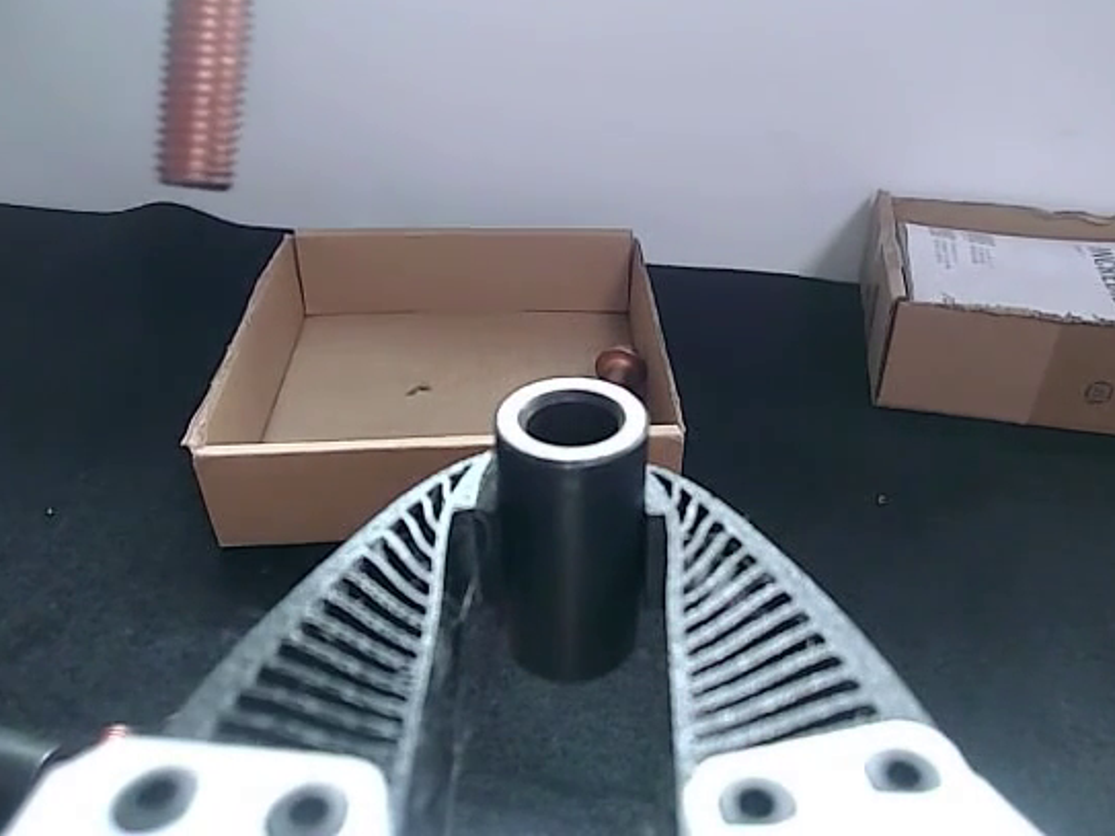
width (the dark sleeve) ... 2.1 cm
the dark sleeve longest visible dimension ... 4.2 cm
